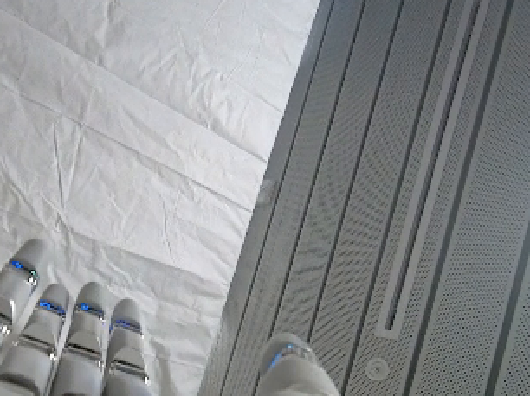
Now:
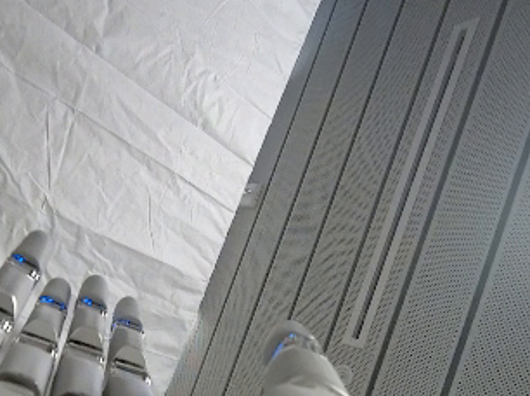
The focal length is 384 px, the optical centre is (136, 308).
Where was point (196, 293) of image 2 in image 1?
[218, 297]
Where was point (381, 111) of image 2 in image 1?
[396, 92]
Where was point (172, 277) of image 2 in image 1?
[192, 284]
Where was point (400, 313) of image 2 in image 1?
[435, 299]
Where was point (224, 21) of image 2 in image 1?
[226, 18]
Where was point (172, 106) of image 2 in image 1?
[179, 110]
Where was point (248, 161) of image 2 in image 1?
[261, 157]
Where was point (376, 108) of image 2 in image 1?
[390, 89]
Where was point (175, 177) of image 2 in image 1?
[188, 181]
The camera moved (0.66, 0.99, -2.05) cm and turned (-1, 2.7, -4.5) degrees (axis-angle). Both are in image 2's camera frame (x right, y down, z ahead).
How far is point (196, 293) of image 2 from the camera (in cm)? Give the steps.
In image 1: (218, 297)
Lens distortion: small
With the camera's turn undone = (218, 297) rotated by (1, -2.7, 4.5) degrees = (200, 296)
Disparity in x = 200 − 196 = 4 px, too small to triangulate
Depth ≈ 101.1 cm
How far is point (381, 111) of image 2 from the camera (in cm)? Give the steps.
In image 1: (396, 92)
Lens distortion: small, but non-square pixels can throw off triangulation
Depth ≈ 158.3 cm
